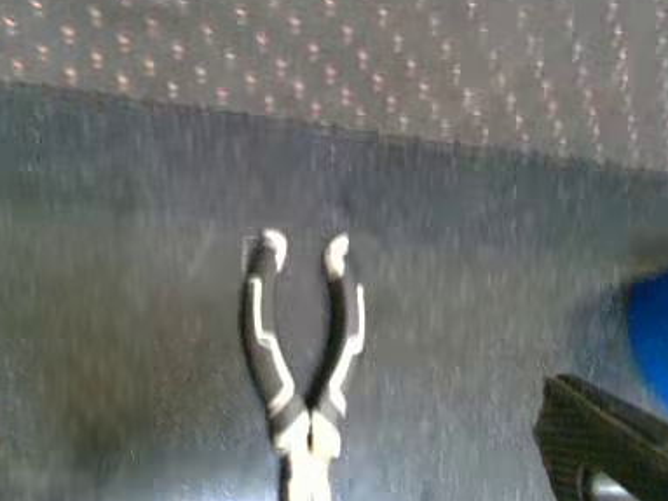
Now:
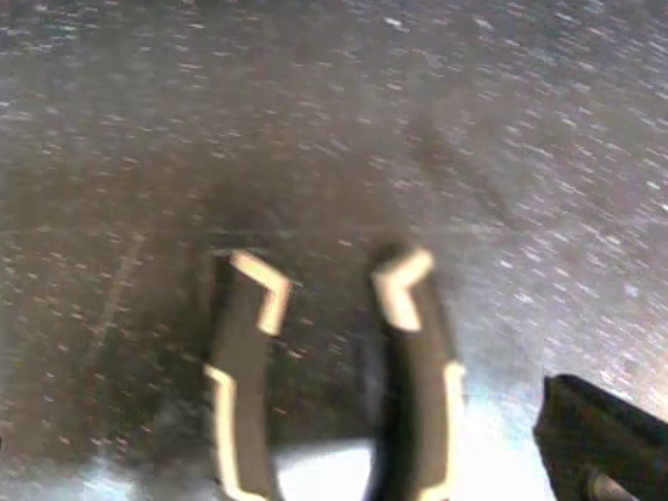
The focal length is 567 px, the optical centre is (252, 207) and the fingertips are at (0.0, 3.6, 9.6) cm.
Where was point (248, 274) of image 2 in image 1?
[270, 238]
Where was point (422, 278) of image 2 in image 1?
[346, 252]
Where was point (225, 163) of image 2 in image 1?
[255, 200]
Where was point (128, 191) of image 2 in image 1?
[208, 207]
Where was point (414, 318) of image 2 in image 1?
[342, 270]
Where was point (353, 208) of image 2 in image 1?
[313, 225]
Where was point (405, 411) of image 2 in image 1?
[339, 315]
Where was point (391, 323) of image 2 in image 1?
[332, 273]
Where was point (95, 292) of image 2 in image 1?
[191, 250]
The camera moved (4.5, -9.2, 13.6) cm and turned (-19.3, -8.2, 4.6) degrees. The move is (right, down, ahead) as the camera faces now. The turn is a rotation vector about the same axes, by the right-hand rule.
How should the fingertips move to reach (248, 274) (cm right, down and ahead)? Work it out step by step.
Match in image 1: (270, 238)
Lens distortion: small
Corrected for the turn = (270, 238) rotated by (19.3, 8.2, -4.6) degrees = (350, 36)
Shift in y = 36 − 274 = -238 px
Pixels from centre = 36 − 207 = -171 px
Depth = (focal length × move down − pixels from centre × move ahead) ÷ shift = (567 × (-9.2) − (-171) × 13.6) ÷ (-238) = (-5216.4 − (-2325.6)) ÷ (-238) = -2890.8 ÷ (-238) = 12.1 cm
Right of the camera = (x − centre x) × depth ÷ focal length = (248 − 252) × 12.1 ÷ 567 = -0.1 cm
Down from the camera = (y − centre y) × depth ÷ focal length = (274 − 207) × 12.1 ÷ 567 = 1.4 cm
Offset = (right, down, depth) − fingertips = (-0.1, 1.4, 12.1) − (0.0, 3.6, 9.6) = (-0.1, -2.2, 2.5) cm
Would the fingertips close on that exact spot? no
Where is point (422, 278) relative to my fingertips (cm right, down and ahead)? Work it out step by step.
Match in image 1: (346, 252)
Lens distortion: small
Corrected for the turn = (346, 252) rotated by (19.3, 8.2, -4.6) degrees = (433, 44)
Shift in y = 44 − 278 = -234 px
Pixels from centre = 44 − 207 = -163 px
Depth = (focal length × move down − pixels from centre × move ahead) ÷ shift = (567 × (-9.2) − (-163) × 13.6) ÷ (-234) = (-5216.4 − (-2216.8)) ÷ (-234) = -2999.6 ÷ (-234) = 12.8 cm
Right of the camera = (x − centre x) × depth ÷ focal length = (422 − 252) × 12.8 ÷ 567 = 3.8 cm
Down from the camera = (y − centre y) × depth ÷ focal length = (278 − 207) × 12.8 ÷ 567 = 1.6 cm
Offset = (right, down, depth) − fingertips = (3.8, 1.6, 12.8) − (0.0, 3.6, 9.6) = (3.8, -2.0, 3.2) cm
Would the fingertips close on that exact spot? no
